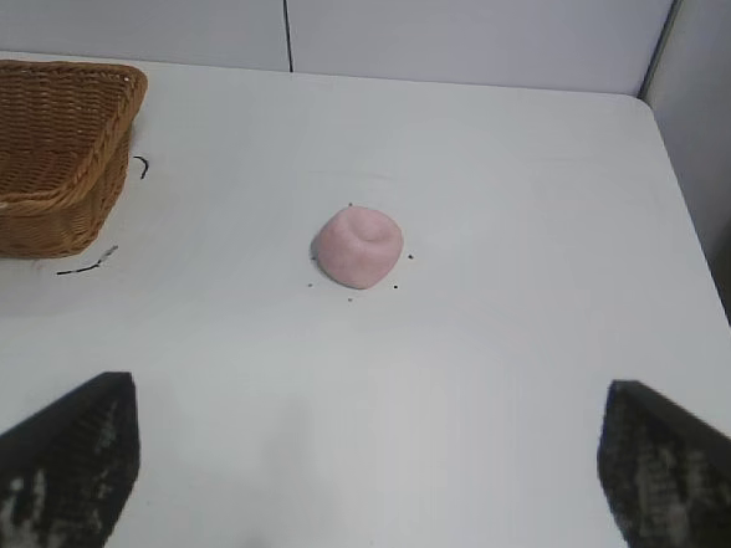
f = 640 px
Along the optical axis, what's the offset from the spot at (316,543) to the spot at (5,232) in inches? 4.4
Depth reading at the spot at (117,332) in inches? 17.4
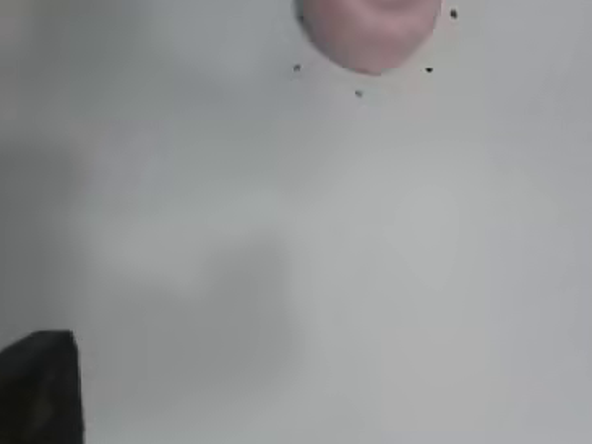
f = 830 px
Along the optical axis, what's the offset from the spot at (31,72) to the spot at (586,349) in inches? -2.6
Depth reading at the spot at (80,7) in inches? 16.8
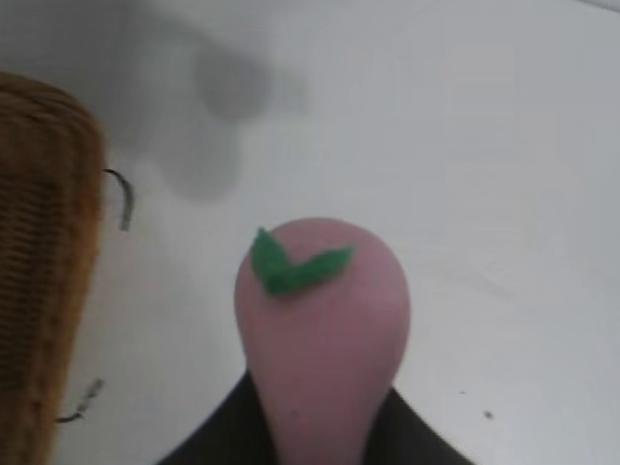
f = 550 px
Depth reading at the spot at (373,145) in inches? 12.3
